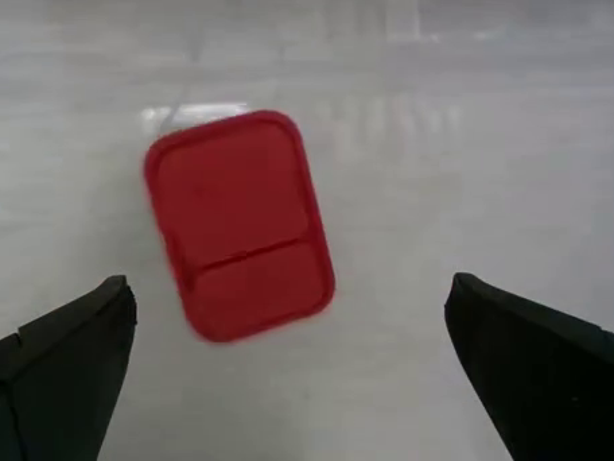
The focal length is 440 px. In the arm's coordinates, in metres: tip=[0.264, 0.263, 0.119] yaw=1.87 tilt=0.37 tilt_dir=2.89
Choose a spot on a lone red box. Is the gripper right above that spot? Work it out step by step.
Lone red box: pixel (240, 224)
Going straight down, the gripper lands at: (270, 284)
Error right in the image ~ -0.010 m
Error up in the image ~ 0.018 m
Image right, in the arm's axes = (cos(yaw), sin(yaw)) = (cos(1.87), sin(1.87)) = (-0.295, 0.956)
Image up, in the arm's axes = (-sin(yaw), cos(yaw)) = (-0.956, -0.295)
Move = error right * image right + error up * image up = -0.010 * (-0.295, 0.956) + 0.018 * (-0.956, -0.295) = (-0.014, -0.015) m
New position = tip + move = (0.264, 0.263) + (-0.014, -0.015) = (0.250, 0.248) m
Length of the move = sqrt((-0.014)**2 + (-0.015)**2) = 0.021 m
Lined up (within 0.02 m)? 0.021 >= 0.02, so no
